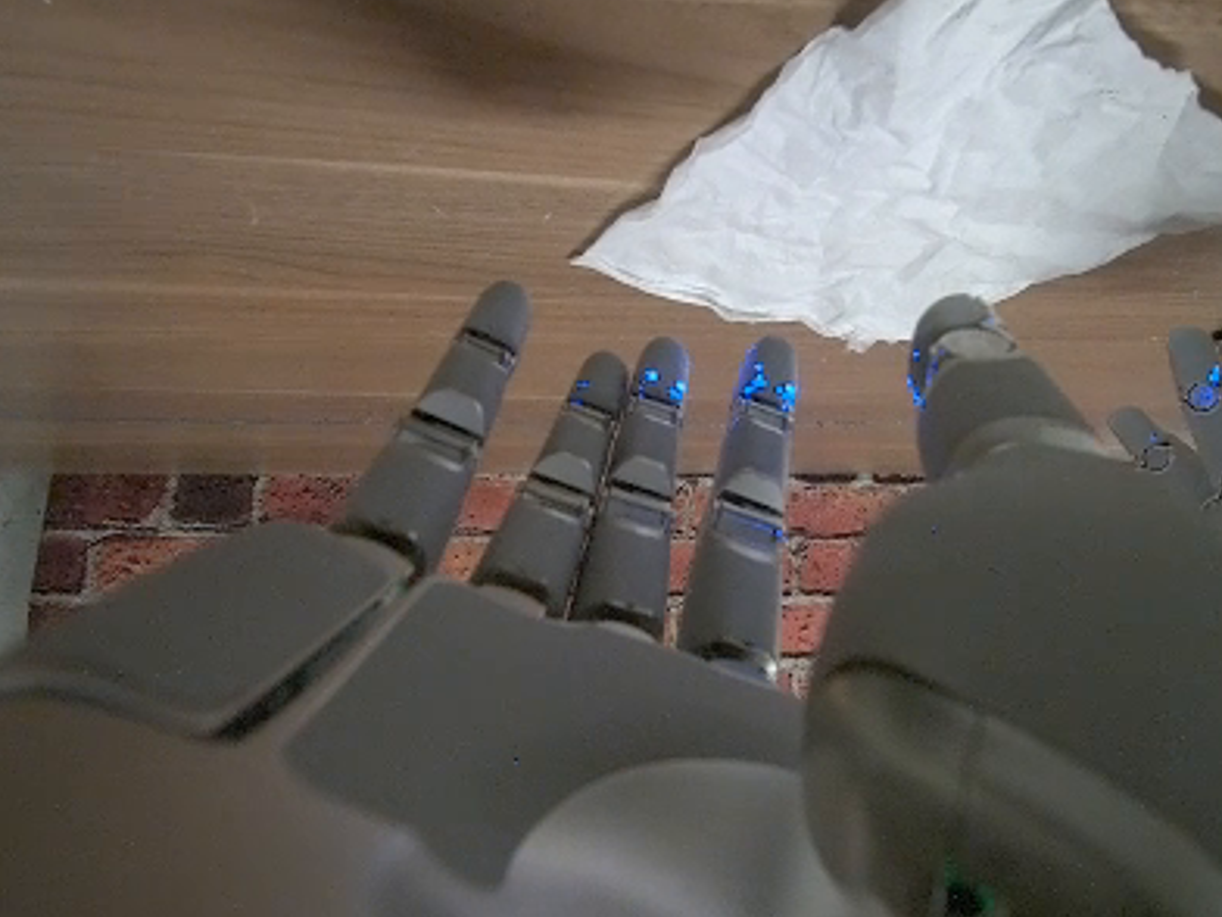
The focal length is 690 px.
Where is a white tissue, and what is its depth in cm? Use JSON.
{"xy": [971, 145], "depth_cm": 22.4}
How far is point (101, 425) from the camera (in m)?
0.551
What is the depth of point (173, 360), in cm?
41.1
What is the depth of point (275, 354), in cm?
40.5
